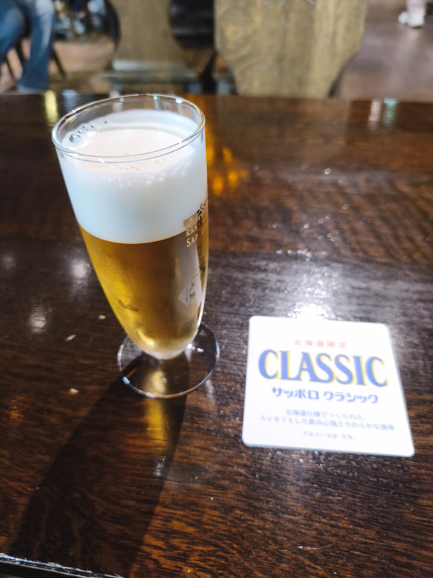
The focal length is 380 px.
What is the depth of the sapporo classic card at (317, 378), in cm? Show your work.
Opposite edges: (245, 388), (403, 388)
True span ≈ 9.9 cm
Apparent span = 403 - 245 = 158 px
Distance = focal length × true span / apparent span = 380 × 9.9 / 158 = 23.8 cm
